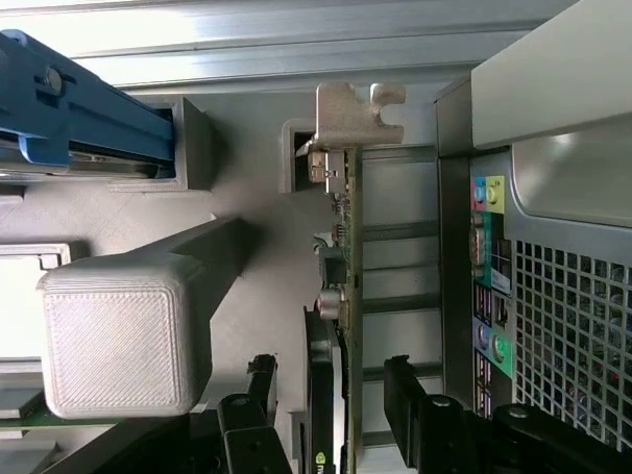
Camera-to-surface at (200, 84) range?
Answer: about 208 millimeters
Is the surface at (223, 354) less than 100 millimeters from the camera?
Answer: no
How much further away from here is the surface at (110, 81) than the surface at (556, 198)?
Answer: about 68 millimeters
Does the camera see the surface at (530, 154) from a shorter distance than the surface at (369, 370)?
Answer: yes
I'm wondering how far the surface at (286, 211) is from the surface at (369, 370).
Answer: about 100 millimeters
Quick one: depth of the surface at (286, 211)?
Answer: about 210 millimeters
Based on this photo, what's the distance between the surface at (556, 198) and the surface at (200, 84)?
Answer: about 168 millimeters
